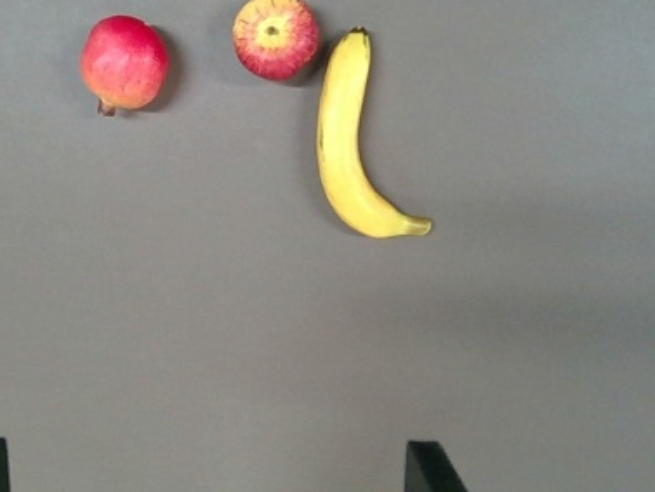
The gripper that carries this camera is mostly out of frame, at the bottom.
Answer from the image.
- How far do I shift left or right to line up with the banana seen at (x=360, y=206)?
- 0.108 meters right
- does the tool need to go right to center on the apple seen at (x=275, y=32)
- Yes
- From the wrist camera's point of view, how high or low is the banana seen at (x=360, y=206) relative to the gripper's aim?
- 0.038 meters up
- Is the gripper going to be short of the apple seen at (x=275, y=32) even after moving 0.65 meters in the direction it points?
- No
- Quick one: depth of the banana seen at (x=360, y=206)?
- 0.594 meters
